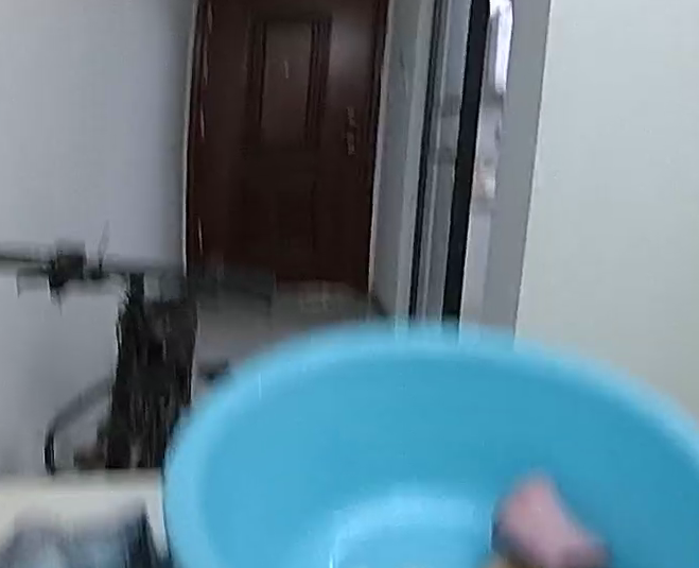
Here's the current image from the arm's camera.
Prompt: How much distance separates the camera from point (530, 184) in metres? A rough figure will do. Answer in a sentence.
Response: Judging by eye, point (530, 184) is 1.6 m from the camera.

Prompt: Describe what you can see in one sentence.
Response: A blurry indoor view shows a large blue basin in the foreground with a pinkish object at its lower right, a dark stand-like object on the left, and a closed door between pale walls behind.

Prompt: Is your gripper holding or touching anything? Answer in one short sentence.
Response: I can't clearly make out my gripper in this blurry view, so I can't tell whether it is holding or touching anything.

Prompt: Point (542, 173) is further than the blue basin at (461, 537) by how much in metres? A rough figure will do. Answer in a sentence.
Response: The distance from the camera to point (542, 173) exceeds that to the blue basin at (461, 537) by 1.2 m.

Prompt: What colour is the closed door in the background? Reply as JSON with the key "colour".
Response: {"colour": "dark reddish-brown"}

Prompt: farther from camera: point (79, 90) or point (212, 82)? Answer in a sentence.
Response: Of point (79, 90) and point (212, 82), the more remote from the camera is point (212, 82).

